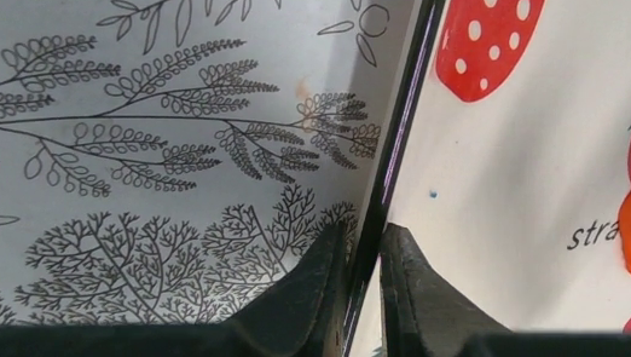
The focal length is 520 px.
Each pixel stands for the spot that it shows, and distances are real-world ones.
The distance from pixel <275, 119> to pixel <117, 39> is 0.04 m.
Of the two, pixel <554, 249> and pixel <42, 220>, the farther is pixel <554, 249>.
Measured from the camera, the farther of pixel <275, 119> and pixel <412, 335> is pixel <275, 119>.
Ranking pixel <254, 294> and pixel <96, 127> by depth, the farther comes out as pixel <254, 294>.
